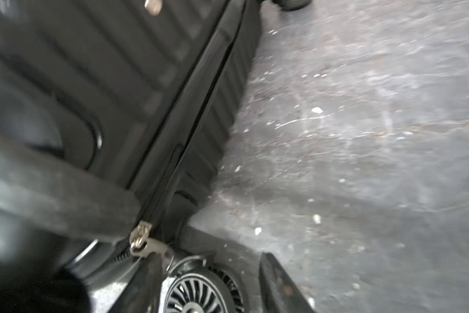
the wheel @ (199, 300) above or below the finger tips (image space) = below
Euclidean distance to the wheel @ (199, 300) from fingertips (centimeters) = 8.6
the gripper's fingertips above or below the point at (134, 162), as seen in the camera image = below
